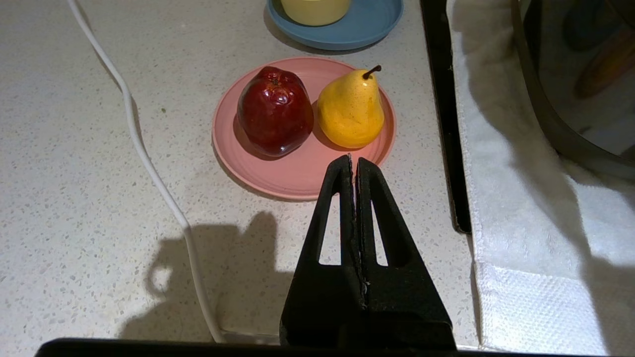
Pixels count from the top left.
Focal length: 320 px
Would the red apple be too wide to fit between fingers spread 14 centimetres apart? Nope
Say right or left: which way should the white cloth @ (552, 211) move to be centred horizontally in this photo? Left
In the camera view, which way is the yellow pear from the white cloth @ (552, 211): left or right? Left
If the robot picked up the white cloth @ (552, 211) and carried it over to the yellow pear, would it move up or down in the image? Up
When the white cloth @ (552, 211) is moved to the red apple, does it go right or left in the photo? Left
